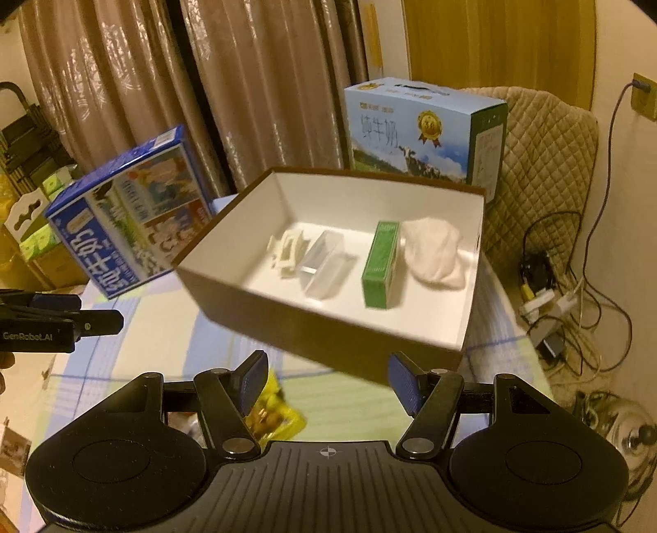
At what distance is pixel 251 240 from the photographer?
1.582ft

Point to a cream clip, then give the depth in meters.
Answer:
(288, 250), 0.479 meters

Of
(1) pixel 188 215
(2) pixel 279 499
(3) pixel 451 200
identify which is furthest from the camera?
(1) pixel 188 215

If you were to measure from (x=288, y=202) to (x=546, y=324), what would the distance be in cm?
61.7

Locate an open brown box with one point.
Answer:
(312,332)

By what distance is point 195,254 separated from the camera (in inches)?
15.10

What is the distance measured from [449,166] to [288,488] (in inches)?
18.61

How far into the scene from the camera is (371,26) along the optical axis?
677mm

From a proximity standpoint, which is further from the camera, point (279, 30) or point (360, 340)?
point (279, 30)

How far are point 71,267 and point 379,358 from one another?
136.0 cm

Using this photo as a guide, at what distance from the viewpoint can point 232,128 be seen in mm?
1353

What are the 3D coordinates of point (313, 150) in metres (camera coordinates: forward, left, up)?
(1.516, 0.077, 0.703)

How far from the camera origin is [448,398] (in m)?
0.075

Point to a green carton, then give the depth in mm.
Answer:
(382,267), 371 mm

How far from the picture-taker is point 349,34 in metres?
0.997

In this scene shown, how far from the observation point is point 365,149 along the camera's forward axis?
1.849ft

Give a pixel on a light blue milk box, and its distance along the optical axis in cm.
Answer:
[418,130], 42.7 cm

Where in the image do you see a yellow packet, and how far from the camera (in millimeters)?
(274,414), 311 millimeters

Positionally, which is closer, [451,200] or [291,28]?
[451,200]

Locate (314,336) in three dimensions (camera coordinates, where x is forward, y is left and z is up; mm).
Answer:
(300, 13, -52)

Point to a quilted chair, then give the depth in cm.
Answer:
(546,164), 55.1 cm

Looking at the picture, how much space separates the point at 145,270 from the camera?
500 millimetres

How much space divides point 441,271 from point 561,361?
50.1 centimetres
